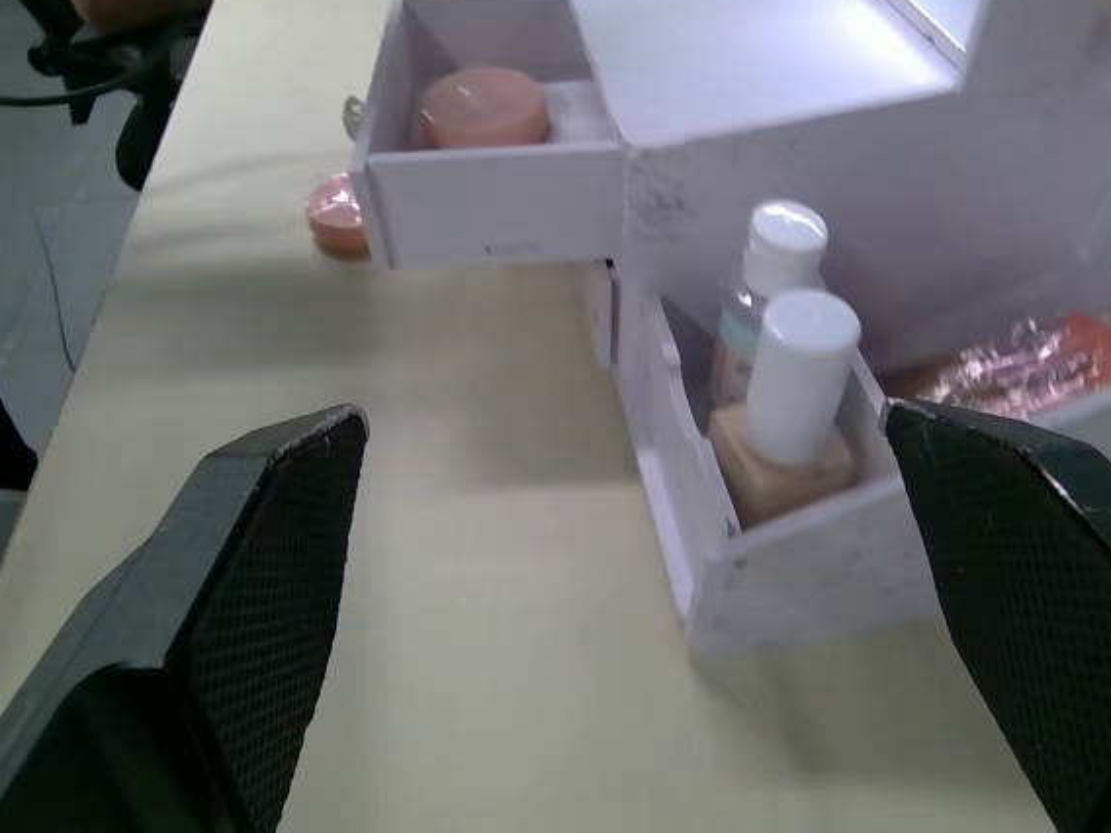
**Because of the beige bottle at pixel (783,456), which side of the frame is the risky lane, left or right?**
right

**Which side should I shove the beige bottle at pixel (783,456) from, right or left, so it slides out of the frame across the closer side edge?**
left

